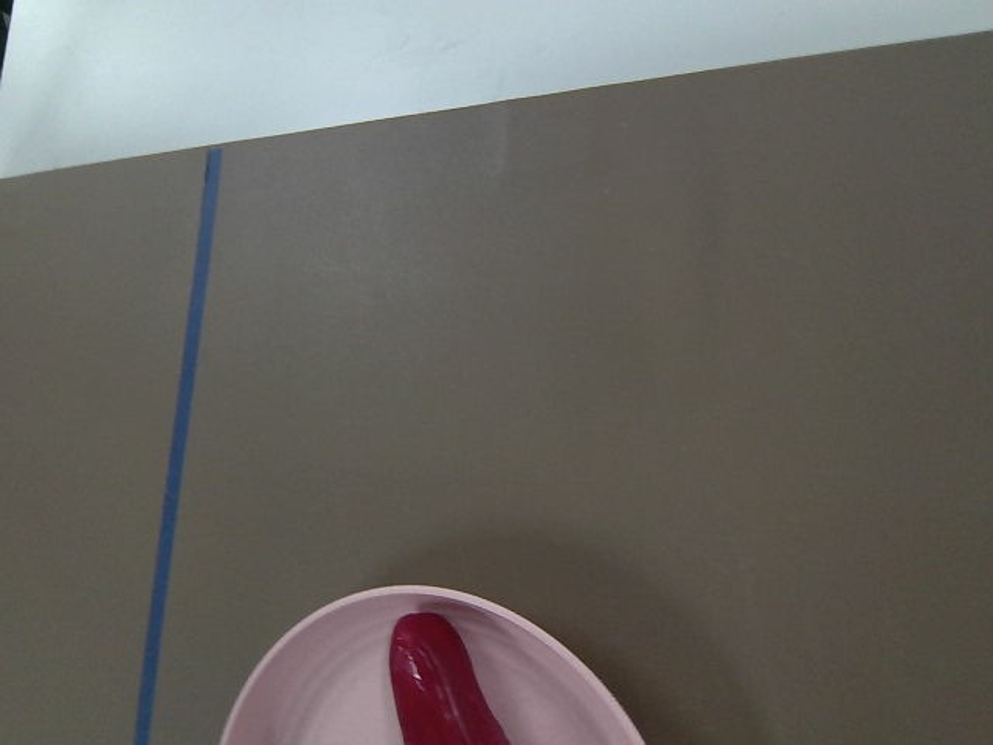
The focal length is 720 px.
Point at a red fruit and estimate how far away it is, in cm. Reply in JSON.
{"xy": [442, 710], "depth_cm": 26.4}
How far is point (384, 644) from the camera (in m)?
0.296
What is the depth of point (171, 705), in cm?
36.0
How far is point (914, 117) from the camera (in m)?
0.249
